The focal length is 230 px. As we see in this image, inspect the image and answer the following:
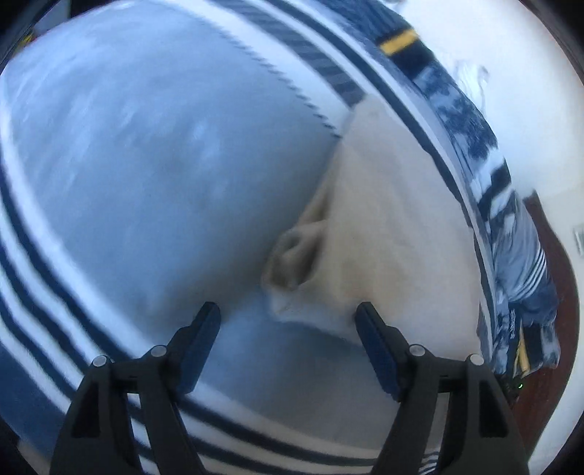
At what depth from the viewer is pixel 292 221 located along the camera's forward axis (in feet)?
0.43

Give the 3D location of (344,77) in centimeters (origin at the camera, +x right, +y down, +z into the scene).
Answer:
(7.4, -22.2, 23.1)

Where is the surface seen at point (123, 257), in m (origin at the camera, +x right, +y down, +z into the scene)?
(-0.073, 0.006, 0.079)

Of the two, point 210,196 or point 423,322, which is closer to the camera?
point 210,196

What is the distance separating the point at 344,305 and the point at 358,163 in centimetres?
11.4

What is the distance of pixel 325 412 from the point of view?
11.6 cm

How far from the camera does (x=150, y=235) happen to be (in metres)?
0.09

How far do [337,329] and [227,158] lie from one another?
4.57 inches

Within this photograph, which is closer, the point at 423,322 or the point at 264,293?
the point at 264,293

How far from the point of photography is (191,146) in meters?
0.11

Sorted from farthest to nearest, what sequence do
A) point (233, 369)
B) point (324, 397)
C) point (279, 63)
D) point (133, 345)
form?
1. point (279, 63)
2. point (324, 397)
3. point (233, 369)
4. point (133, 345)

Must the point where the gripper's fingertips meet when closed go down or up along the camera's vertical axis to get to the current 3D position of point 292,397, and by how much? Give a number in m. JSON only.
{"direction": "down", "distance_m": 0.052}

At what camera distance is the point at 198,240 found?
0.10 metres

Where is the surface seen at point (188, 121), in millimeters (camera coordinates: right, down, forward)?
(-58, -72, 107)

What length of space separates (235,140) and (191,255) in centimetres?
7.3

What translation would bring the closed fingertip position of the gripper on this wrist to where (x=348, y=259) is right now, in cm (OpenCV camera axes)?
(3.6, -2.6, 0.1)

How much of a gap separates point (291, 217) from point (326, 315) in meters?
0.06

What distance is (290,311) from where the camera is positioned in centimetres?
11.2

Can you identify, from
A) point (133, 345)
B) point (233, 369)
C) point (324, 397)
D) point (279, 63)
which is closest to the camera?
point (133, 345)

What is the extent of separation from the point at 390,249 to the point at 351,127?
0.12 metres

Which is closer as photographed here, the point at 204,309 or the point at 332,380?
the point at 204,309

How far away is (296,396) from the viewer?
0.11 metres

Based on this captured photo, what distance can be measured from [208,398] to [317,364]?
66 millimetres

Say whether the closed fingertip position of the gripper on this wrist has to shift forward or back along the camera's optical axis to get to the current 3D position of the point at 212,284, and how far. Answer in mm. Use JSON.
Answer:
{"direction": "back", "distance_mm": 31}

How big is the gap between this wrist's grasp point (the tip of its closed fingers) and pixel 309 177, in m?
0.08

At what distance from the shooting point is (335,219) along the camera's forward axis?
0.13 meters

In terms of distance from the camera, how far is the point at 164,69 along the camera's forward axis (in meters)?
0.10
